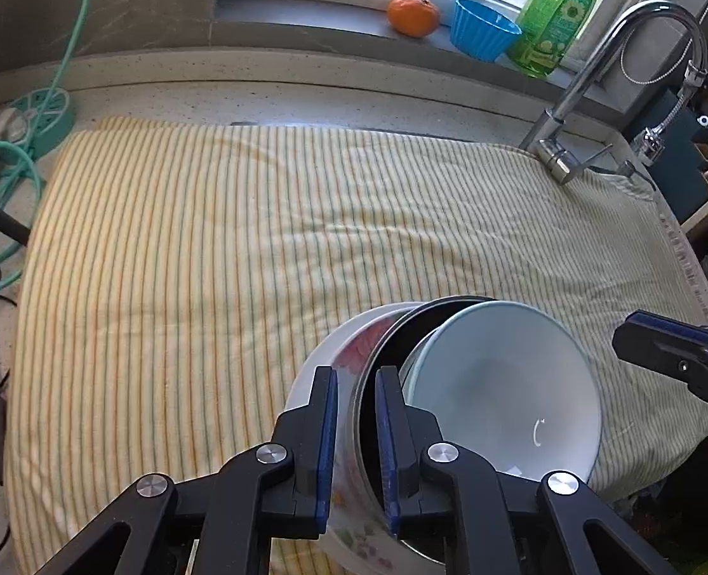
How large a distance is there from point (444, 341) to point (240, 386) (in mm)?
149

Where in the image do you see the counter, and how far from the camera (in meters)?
(300, 99), 0.469 meters

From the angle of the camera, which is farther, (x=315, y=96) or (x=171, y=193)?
(x=315, y=96)

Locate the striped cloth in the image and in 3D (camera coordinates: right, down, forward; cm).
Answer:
(268, 249), at (-6.7, -3.0, 30.2)

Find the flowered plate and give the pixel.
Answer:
(348,363)

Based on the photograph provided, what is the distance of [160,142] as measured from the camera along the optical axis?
334 millimetres

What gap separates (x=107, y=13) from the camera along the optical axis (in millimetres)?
318

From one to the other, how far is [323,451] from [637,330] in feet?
0.49

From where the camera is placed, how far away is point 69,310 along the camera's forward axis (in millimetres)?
234

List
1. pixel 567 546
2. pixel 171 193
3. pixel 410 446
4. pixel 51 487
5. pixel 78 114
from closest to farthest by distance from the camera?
pixel 567 546 → pixel 410 446 → pixel 51 487 → pixel 171 193 → pixel 78 114

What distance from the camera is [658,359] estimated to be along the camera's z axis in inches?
5.21

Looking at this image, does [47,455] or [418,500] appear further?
[47,455]

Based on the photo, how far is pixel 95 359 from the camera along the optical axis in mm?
228

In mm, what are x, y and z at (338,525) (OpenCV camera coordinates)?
(-9, 125, 178)

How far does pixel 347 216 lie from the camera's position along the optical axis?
13.45 inches

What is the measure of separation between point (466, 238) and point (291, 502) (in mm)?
330

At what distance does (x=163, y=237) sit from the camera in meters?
0.28

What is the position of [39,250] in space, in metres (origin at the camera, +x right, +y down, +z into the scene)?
(-0.257, -0.028, 0.242)

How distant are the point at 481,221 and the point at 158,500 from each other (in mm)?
381

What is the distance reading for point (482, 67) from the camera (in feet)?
1.70
